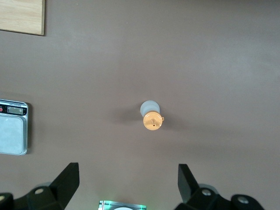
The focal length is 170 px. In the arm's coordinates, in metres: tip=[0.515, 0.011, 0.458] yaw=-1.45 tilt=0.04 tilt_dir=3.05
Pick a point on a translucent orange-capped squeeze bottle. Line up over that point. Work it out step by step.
Translucent orange-capped squeeze bottle: at (150, 115)
Where the gripper would land: (137, 102)
Error right in the picture ≈ 0.039 m
Error up in the picture ≈ -0.013 m
Picture right, in the arm's axes = (cos(yaw), sin(yaw)) = (cos(-1.45), sin(-1.45)) = (0.121, -0.993)
Picture up, in the arm's axes = (-sin(yaw), cos(yaw)) = (0.993, 0.121)
Move = error right × picture right + error up × picture up = 0.039 × (0.121, -0.993) + (-0.013) × (0.993, 0.121) = (-0.008, -0.040) m
Target = tip + move = (0.515, 0.011) + (-0.008, -0.040) = (0.507, -0.029) m
Distance to move = √((-0.008)² + (-0.040)²) = 0.041 m
Already lined up (within 0.02 m)? 0.041 ≥ 0.02, so no
